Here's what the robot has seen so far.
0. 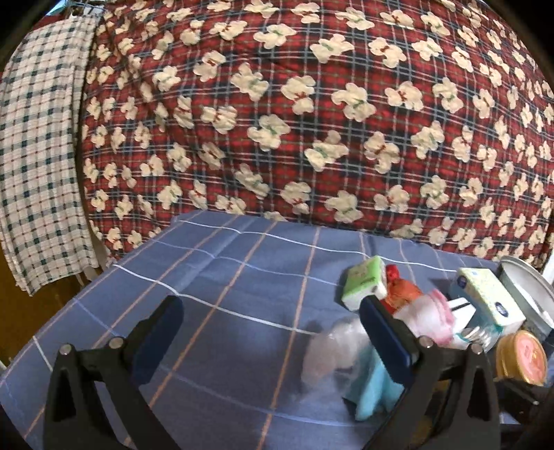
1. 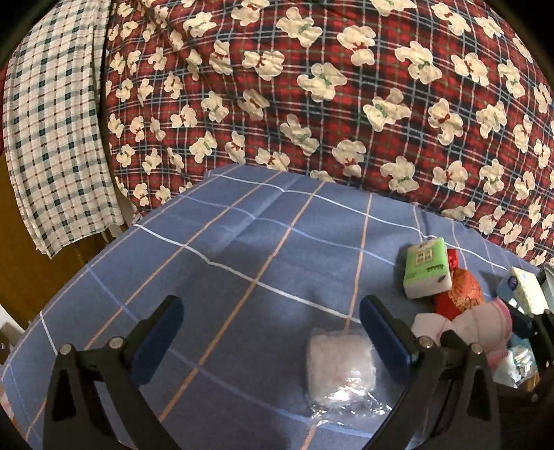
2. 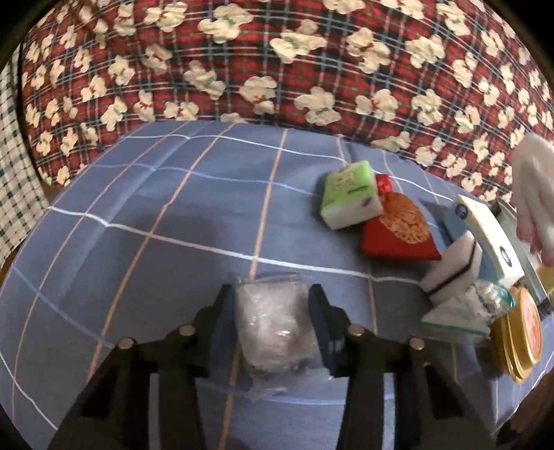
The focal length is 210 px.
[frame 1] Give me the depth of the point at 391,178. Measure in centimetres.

31.6 centimetres

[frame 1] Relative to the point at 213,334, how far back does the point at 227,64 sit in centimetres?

13.8 centimetres

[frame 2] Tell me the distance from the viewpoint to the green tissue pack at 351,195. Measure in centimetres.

16.0 centimetres

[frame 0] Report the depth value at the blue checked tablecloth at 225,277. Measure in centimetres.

27.2 centimetres

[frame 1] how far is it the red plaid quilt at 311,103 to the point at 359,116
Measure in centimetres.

7.8 centimetres

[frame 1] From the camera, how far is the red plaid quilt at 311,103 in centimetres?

29.0 centimetres

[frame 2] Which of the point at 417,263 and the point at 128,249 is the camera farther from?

the point at 417,263

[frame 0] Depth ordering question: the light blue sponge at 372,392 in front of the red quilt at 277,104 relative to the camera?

yes

